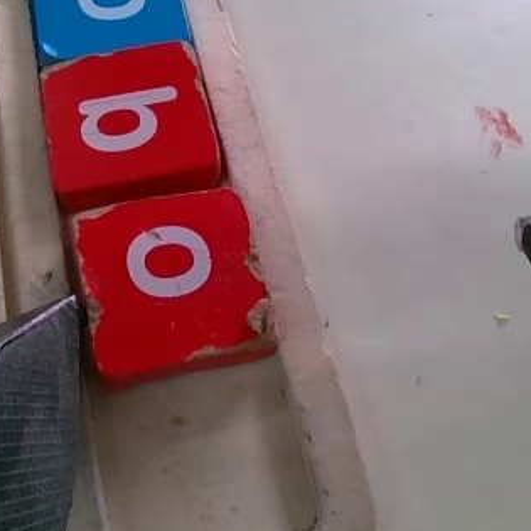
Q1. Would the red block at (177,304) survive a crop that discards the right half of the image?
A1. yes

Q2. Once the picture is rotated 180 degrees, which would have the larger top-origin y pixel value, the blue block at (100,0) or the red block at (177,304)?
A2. the blue block

